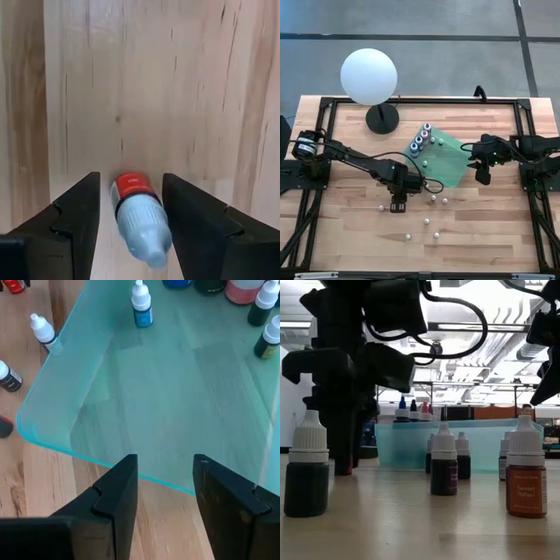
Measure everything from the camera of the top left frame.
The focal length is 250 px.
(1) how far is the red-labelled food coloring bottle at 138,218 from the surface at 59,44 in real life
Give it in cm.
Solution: ~7.4 cm
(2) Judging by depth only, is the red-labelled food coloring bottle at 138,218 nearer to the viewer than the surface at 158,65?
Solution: yes
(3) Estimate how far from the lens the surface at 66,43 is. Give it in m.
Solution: ~0.100 m
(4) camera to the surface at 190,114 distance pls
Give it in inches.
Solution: ~4.6 in
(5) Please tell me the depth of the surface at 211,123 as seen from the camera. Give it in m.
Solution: ~0.119 m
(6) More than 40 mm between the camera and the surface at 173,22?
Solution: yes
